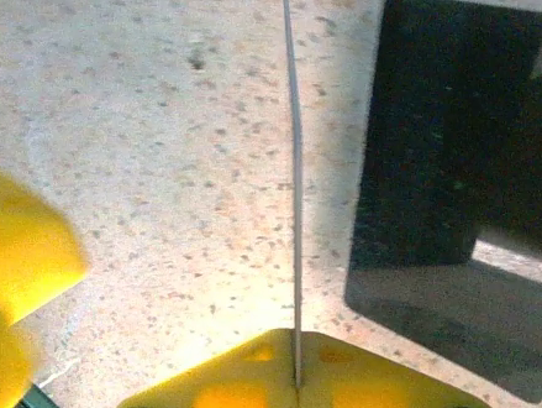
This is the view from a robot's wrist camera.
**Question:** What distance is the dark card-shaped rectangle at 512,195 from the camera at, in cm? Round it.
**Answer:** ~10 cm

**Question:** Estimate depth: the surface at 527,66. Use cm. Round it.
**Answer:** ~9 cm

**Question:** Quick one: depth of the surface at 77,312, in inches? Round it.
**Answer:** ~11 in

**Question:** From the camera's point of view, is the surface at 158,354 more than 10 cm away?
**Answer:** yes

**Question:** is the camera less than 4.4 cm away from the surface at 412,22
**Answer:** no

